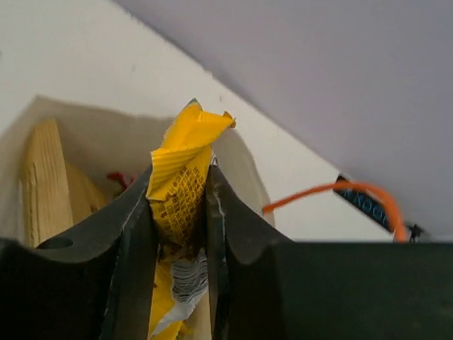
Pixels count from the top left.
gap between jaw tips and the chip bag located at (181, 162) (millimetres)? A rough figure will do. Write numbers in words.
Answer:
Thirty millimetres
